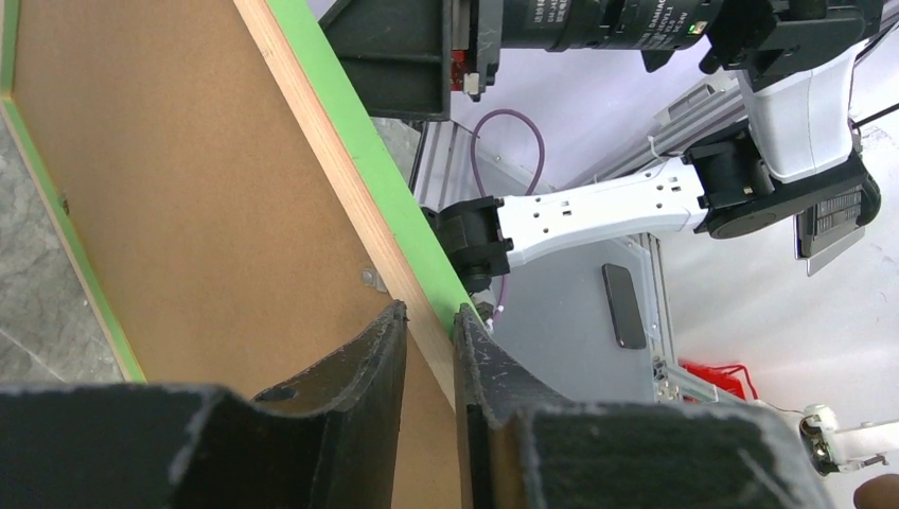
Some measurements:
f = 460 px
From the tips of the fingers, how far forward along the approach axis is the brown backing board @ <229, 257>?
Looks like 2.5 inches.
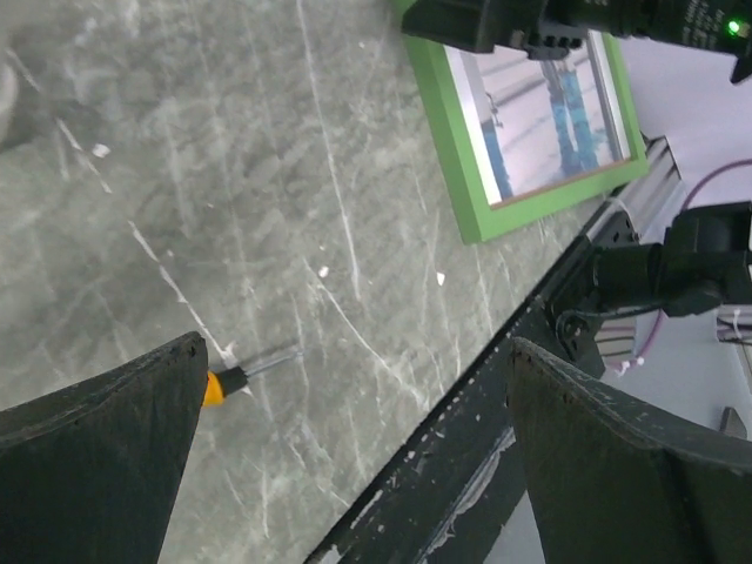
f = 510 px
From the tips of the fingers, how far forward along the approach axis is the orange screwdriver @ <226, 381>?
Looks like 1.9 inches.
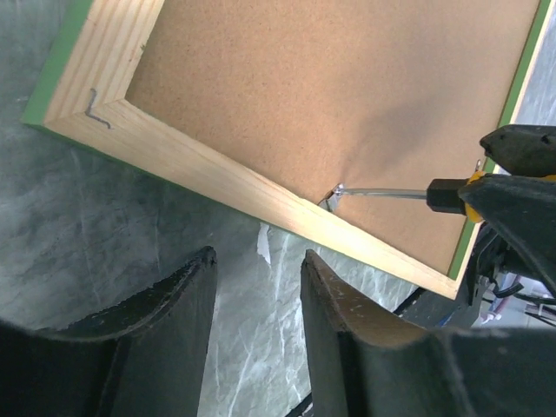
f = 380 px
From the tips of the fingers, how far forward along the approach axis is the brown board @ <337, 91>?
Looks like 2.6 inches.
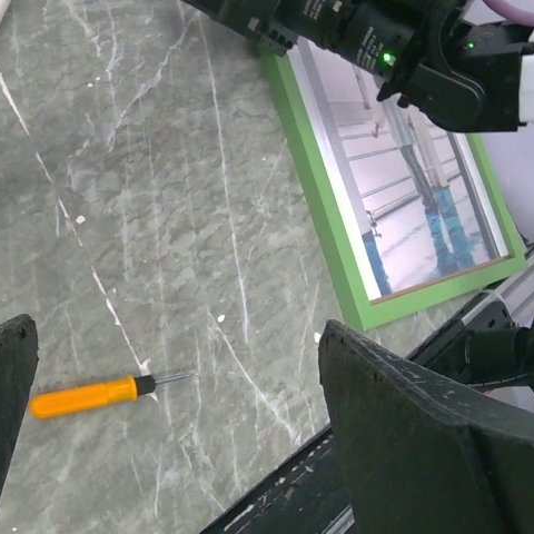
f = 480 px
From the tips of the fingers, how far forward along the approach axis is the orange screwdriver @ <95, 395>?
Looks like 2.4 inches.
